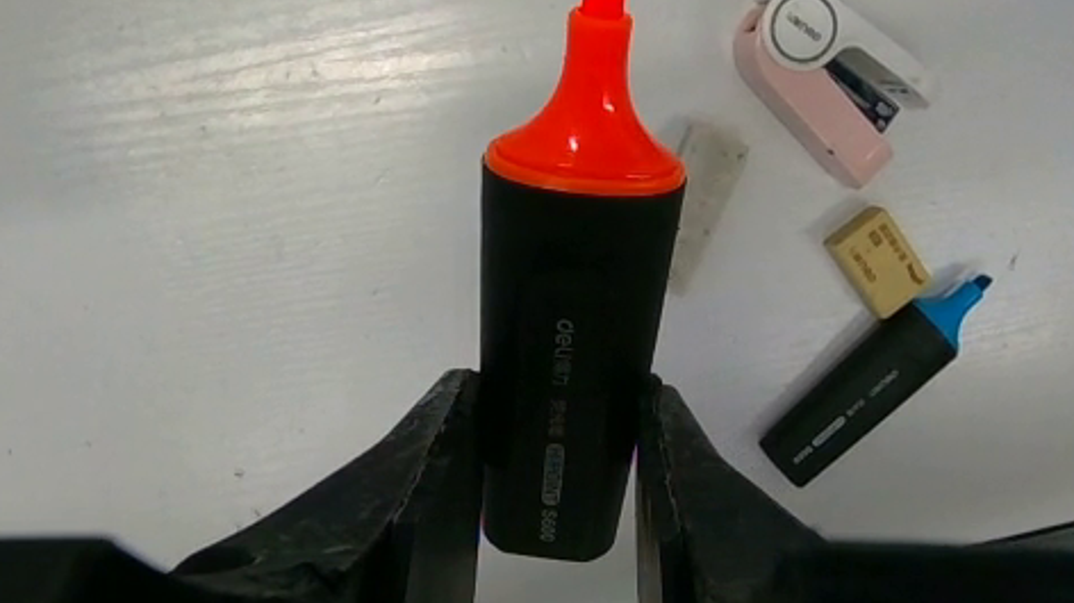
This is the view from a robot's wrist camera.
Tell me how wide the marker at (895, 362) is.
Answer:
2.5cm.
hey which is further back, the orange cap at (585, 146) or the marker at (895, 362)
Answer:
The marker.
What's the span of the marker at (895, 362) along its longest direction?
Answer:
9.9cm.
